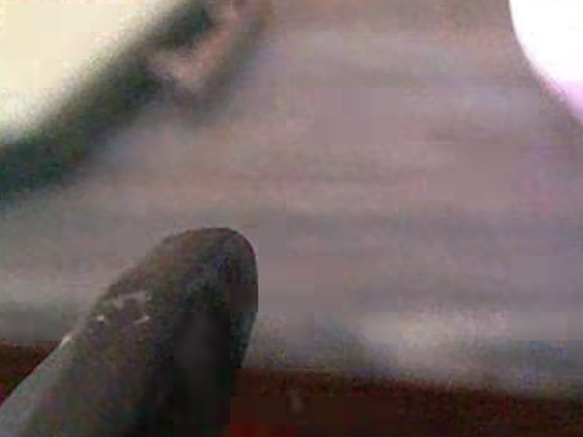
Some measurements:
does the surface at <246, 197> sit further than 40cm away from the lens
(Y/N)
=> N
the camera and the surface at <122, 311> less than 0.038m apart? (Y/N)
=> N
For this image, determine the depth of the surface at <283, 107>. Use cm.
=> 31.2cm
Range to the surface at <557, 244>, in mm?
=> 221mm
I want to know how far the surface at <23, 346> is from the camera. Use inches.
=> 8.7in
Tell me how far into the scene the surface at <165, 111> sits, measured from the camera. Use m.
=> 0.314m
